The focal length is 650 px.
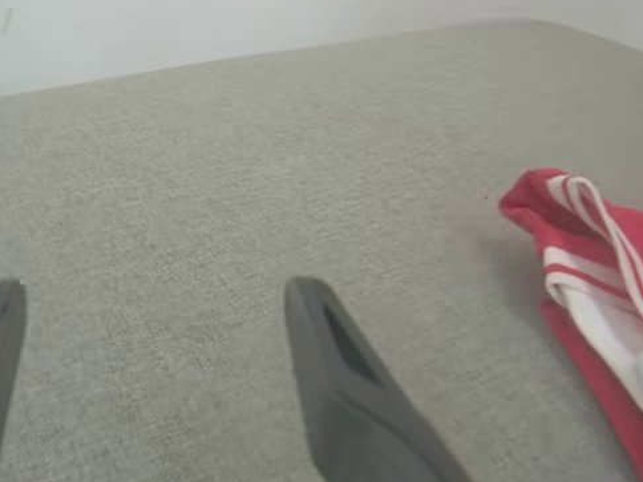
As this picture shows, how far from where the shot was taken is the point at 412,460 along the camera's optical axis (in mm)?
79

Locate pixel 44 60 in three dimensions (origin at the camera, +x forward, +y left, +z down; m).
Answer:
(0.545, 0.242, -0.164)

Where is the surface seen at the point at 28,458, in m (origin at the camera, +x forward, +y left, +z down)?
(0.159, 0.077, 0.059)

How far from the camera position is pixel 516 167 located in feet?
1.110

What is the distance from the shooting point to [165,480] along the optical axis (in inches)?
6.52

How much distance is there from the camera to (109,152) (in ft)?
0.969

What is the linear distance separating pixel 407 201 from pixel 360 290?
67 millimetres

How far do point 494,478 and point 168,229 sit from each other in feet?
0.461

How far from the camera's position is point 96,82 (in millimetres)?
366

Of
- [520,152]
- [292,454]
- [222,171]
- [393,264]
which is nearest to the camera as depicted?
[292,454]

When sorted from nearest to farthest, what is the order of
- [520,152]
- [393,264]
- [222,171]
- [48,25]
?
[393,264] → [222,171] → [520,152] → [48,25]

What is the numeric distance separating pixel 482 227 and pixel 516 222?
0.66 inches

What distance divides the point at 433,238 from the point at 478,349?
59mm

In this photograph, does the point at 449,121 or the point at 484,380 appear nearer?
the point at 484,380

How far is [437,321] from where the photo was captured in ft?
0.777

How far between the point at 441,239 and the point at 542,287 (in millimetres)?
40

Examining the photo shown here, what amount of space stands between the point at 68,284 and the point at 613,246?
19.4 centimetres

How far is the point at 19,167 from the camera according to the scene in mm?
272

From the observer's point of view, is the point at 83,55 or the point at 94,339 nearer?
the point at 94,339

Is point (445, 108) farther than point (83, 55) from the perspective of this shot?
No

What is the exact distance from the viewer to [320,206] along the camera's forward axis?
0.921 ft

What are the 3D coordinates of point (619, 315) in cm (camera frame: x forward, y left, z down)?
(23.8, -9.5, 2.5)

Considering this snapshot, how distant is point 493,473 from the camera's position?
0.195m
